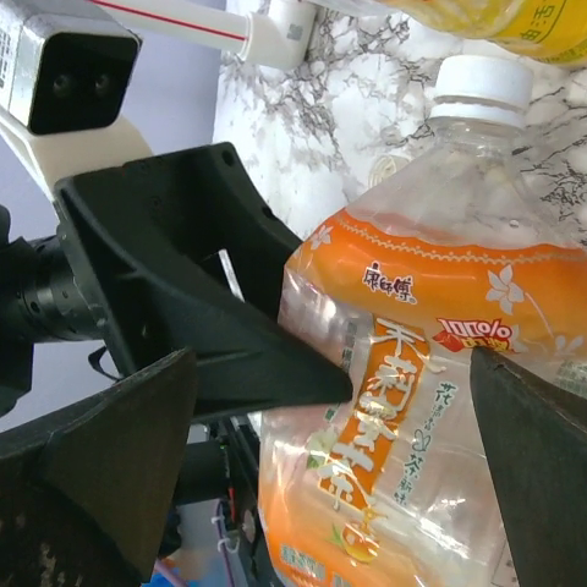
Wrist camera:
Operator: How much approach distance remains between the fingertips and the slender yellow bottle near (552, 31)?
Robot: about 6.9 cm
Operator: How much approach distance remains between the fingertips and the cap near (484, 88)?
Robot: about 5.0 cm
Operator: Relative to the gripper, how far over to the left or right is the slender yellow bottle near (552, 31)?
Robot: right: 6.6 cm
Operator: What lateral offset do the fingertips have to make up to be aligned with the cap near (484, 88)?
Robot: right: 4.4 cm
